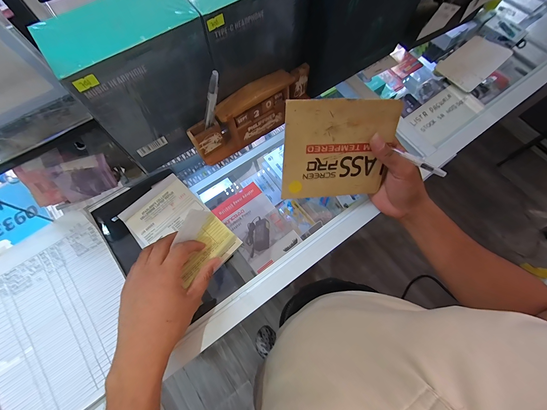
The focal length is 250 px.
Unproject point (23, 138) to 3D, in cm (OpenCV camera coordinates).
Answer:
(-28.7, -7.6, 28.8)

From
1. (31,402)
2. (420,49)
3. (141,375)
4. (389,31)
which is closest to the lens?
(141,375)

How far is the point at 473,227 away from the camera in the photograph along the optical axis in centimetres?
154.4

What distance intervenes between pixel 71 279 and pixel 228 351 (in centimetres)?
112.2

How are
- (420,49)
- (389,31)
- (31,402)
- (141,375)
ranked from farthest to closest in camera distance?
1. (420,49)
2. (389,31)
3. (31,402)
4. (141,375)

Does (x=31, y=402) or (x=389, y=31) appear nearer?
(x=31, y=402)

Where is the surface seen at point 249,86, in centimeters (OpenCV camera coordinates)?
(-3.9, -18.8, 39.6)

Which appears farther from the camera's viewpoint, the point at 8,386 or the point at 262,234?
the point at 262,234

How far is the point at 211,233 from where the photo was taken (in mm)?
387

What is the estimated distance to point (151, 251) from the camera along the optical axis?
31.7 centimetres

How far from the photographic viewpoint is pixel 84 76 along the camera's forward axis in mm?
255

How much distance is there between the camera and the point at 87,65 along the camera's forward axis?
25.3cm

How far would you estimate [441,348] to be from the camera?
0.664 feet

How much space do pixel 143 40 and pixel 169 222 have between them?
240mm

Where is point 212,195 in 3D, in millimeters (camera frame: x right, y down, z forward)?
(-191, -28, 787)

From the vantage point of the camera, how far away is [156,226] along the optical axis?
1.279 feet

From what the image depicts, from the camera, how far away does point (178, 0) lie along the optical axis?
0.283m

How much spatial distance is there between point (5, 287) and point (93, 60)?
340 mm

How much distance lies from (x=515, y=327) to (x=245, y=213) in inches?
19.42

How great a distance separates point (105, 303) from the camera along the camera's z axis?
1.160 feet

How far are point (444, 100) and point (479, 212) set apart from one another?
1464 mm

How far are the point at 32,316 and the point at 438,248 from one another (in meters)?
0.581

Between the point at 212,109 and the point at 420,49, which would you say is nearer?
the point at 212,109
